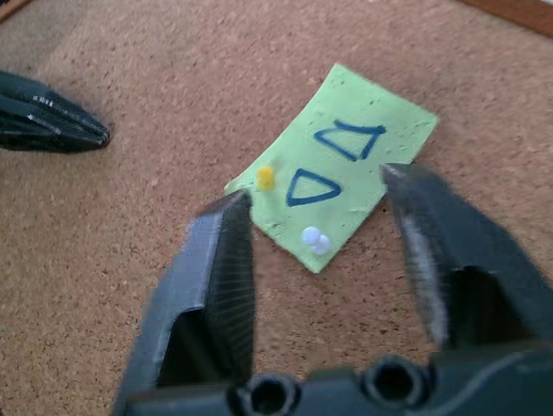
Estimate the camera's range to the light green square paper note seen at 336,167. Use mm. 167 mm.
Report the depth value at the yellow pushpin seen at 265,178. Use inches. 6.7 in.
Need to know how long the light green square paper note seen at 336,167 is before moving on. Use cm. 8.5 cm.
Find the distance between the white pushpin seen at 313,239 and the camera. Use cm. 15.4 cm.
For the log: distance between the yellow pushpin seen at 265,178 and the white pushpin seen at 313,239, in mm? 34 mm.
